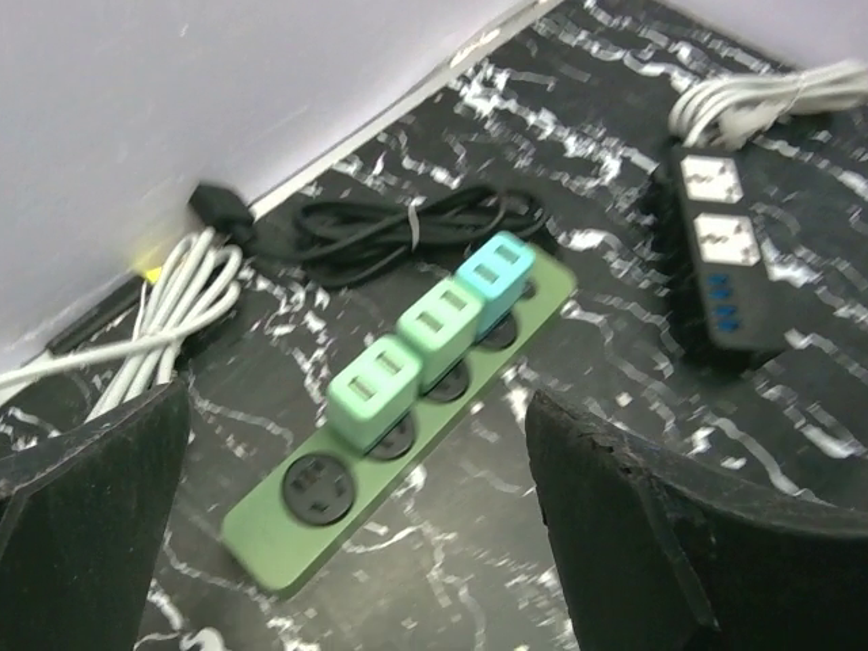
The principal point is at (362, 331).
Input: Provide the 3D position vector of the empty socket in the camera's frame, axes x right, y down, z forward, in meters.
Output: (-0.020, 0.076, 0.282)
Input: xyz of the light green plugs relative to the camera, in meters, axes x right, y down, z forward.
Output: (0.006, 0.025, 0.260)
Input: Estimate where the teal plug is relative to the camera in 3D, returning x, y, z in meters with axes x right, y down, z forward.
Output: (0.067, -0.029, 0.297)
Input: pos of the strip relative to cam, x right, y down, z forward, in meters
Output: (-0.044, 0.097, 0.270)
